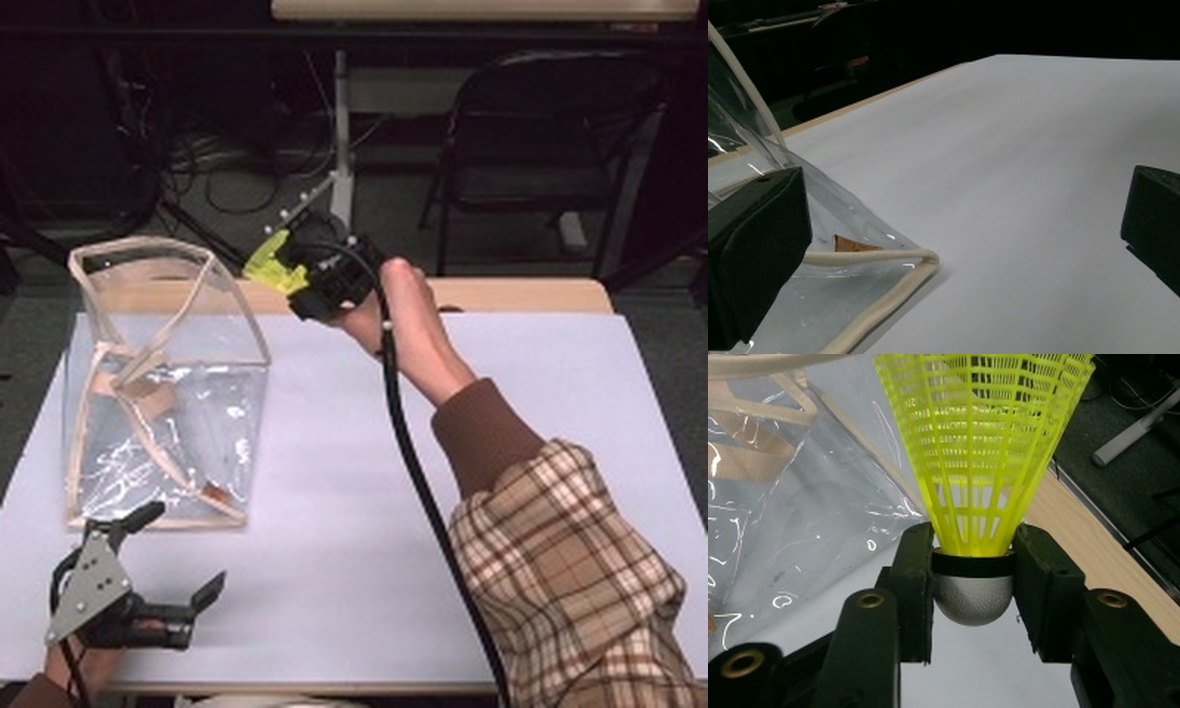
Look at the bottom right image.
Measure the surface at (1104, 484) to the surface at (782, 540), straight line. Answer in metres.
1.283 metres
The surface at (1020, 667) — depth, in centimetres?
30.9 centimetres
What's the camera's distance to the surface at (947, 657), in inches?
11.8 inches
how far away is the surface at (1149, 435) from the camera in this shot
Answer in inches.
57.3 inches
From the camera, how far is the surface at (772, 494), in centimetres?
32.2 centimetres
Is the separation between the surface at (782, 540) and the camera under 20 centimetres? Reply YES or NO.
NO
